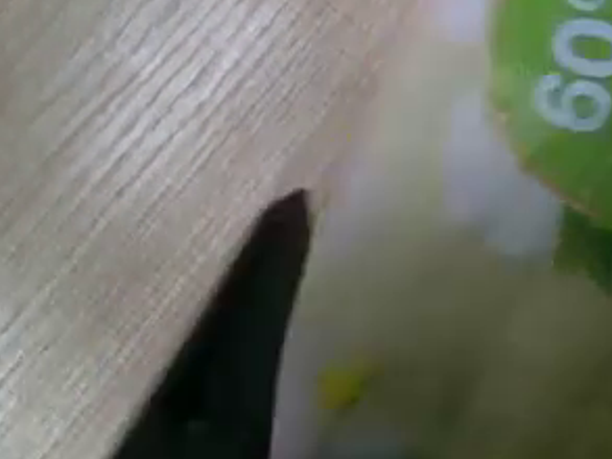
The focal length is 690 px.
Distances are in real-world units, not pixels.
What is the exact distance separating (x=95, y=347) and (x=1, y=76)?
0.268 ft

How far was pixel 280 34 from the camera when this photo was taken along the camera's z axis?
8.15 inches

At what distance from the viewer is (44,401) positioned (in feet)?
0.693

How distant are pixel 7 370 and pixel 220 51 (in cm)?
11.2

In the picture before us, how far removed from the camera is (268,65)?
0.207 meters

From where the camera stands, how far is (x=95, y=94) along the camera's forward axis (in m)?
0.208

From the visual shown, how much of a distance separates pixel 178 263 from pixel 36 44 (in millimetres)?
73

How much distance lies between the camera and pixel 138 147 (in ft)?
0.683

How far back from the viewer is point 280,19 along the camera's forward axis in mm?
207

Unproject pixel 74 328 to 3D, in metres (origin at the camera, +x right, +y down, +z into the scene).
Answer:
(-0.067, 0.029, 0.210)

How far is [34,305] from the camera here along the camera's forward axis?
0.689 feet

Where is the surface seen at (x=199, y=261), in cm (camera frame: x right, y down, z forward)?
(-3.1, 1.0, 20.9)

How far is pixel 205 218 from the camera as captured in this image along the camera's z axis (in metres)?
0.209

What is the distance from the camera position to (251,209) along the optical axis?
0.207 metres

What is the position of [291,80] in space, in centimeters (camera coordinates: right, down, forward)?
(-0.4, -4.5, 20.8)

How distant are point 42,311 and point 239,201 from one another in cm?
6.5
